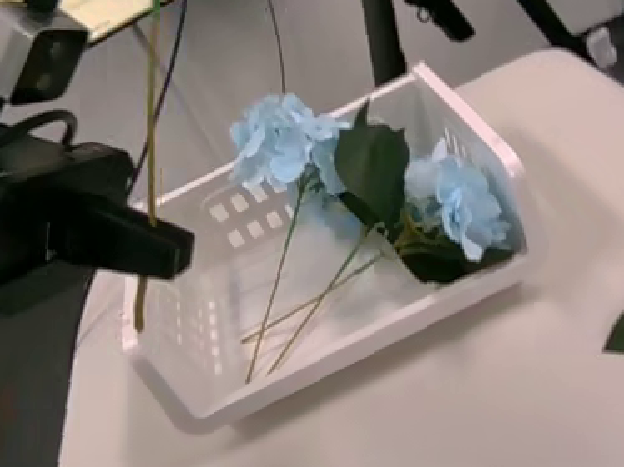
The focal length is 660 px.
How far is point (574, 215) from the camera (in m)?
0.646
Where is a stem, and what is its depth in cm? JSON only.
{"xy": [366, 236], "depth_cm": 71.4}
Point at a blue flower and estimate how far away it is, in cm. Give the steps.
Location: (457, 199)
Endpoints: (410, 165), (504, 242)
Span in pixels = sqrt((504 - 410)**2 + (242 - 165)**2) = 122 px
Physical span ~ 10.6 cm
Distance = focal length * physical span / span in pixels = 660 * 10.6 / 122 = 57.3 cm
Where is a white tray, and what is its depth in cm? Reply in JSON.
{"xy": [192, 351], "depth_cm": 64.3}
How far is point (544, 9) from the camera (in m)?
1.172
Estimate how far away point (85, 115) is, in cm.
191.6
